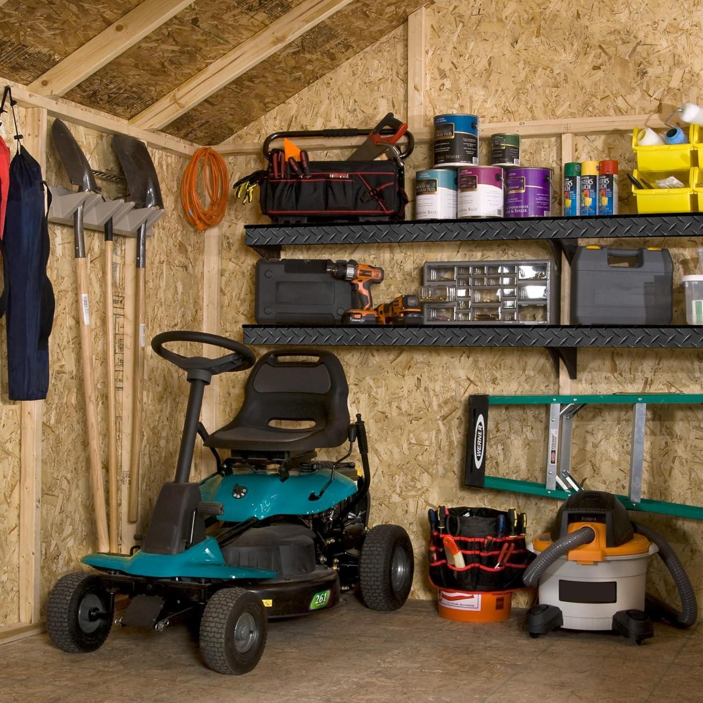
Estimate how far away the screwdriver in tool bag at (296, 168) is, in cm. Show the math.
Edge pixels: (293, 157), (296, 177)
Real size ~ 9.2 cm
Apparent size = sqrt((296 - 293)**2 + (177 - 157)**2) = 20 px
Focal length ~ 960 px
Distance from the camera = focal length * real size / apparent size = 960 * 9.2 / 20 = 441.6 cm
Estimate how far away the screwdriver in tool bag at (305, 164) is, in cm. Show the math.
Edge pixels: (304, 151), (304, 175)
Real size ~ 10.8 cm
Apparent size = 175 - 151 = 24 px
Distance from the camera = focal length * real size / apparent size = 960 * 10.8 / 24 = 432.0 cm
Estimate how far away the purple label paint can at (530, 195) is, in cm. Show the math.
Edge pixels: (527, 167), (527, 217)
Real size ~ 21.6 cm
Apparent size = 217 - 167 = 50 px
Distance from the camera = focal length * real size / apparent size = 960 * 21.6 / 50 = 414.7 cm
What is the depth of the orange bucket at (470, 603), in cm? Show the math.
Edge pixels: (437, 605), (511, 607)
Real size ~ 30.6 cm
Apparent size = sqrt((511 - 437)**2 + (607 - 605)**2) = 74 px
Distance from the camera = focal length * real size / apparent size = 960 * 30.6 / 74 = 397.0 cm
